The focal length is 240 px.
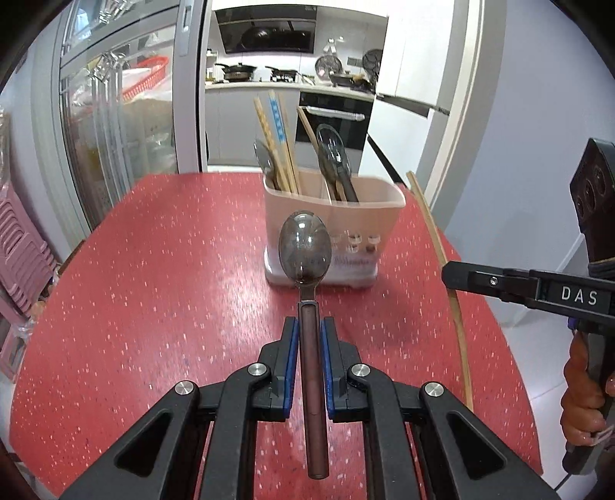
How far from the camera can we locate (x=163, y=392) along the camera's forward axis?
0.181 meters

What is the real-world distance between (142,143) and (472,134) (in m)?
0.947

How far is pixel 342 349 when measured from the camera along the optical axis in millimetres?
94

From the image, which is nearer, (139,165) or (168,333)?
(168,333)

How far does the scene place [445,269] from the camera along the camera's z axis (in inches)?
5.57

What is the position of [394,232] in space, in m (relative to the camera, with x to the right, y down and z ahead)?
(0.162, -0.060, 0.437)

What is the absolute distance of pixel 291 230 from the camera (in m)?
0.142

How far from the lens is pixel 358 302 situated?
301 millimetres

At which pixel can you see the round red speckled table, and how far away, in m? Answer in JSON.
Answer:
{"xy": [154, 269], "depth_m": 0.298}

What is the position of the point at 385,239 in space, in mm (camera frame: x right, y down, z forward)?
(90, -29, 273)

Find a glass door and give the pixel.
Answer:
(115, 135)

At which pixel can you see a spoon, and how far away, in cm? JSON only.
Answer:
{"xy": [306, 246], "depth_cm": 13.7}

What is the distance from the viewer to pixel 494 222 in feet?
1.757

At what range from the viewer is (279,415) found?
6.7 centimetres

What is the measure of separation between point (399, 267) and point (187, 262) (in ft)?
1.074

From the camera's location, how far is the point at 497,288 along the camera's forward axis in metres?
0.105

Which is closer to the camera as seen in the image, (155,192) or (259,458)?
(259,458)

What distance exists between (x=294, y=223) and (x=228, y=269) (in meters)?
0.205

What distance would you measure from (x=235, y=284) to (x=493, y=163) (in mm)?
630

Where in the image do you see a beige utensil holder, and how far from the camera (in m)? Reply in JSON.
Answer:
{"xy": [351, 222], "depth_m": 0.244}

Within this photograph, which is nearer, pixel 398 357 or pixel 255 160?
pixel 398 357
